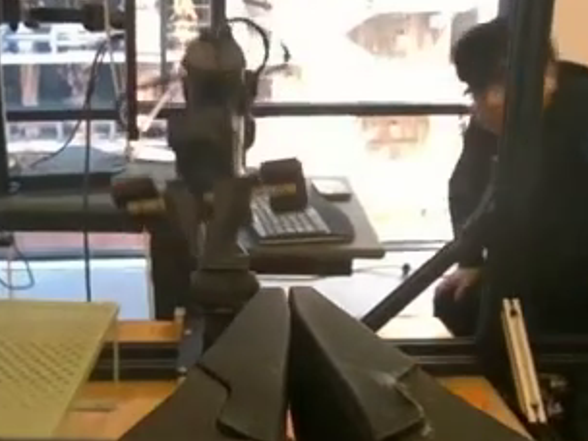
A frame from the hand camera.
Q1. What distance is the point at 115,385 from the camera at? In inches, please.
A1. Approximately 31.2 in

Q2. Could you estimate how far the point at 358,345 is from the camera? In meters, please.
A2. Approximately 0.083 m

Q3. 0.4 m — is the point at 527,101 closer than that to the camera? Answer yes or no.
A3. No

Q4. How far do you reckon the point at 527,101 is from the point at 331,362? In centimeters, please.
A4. Approximately 74.8 cm

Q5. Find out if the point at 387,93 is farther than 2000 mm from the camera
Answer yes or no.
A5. Yes

